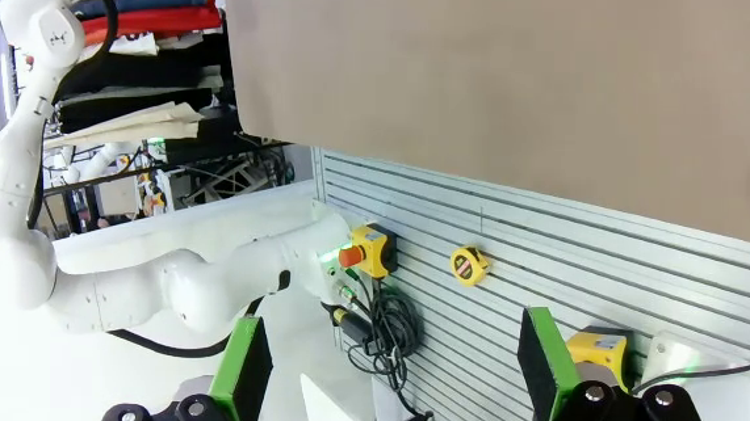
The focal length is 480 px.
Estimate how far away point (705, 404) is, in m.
0.40
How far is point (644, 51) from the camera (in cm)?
31.6
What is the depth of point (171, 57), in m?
1.65
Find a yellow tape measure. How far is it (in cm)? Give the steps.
Pixel: (469, 265)
Edge pixels: (456, 251), (481, 280)
Size in the image = sqrt((481 - 456)^2 + (280 - 251)^2) = 38 px
Actual size: about 5.9 cm
Distance = focal length * actual size / size in the image = 480 * 5.9 / 38 = 74.5 cm
